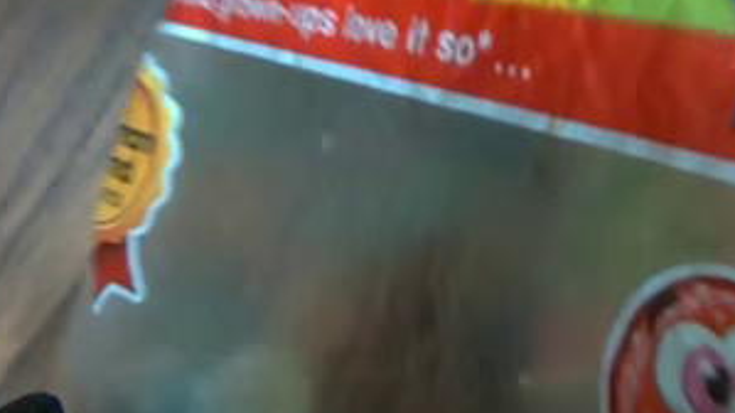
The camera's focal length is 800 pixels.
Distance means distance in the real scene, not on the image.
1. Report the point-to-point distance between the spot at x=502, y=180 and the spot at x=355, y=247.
0.8 inches
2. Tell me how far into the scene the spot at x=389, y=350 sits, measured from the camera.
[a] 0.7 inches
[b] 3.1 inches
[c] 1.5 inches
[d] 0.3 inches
[b] 3.1 inches
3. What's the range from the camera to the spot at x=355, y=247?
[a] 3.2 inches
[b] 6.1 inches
[a] 3.2 inches
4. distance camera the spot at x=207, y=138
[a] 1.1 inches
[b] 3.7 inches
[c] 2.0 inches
[b] 3.7 inches
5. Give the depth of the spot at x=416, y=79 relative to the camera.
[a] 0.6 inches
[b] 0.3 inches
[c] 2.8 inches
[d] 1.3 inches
[c] 2.8 inches
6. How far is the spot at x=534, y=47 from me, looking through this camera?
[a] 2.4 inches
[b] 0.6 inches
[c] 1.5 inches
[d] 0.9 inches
[a] 2.4 inches
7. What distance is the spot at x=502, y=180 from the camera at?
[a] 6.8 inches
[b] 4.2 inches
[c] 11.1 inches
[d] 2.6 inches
[d] 2.6 inches
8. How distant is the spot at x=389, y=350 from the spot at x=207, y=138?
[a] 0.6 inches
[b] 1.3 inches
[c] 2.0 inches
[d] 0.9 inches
[b] 1.3 inches
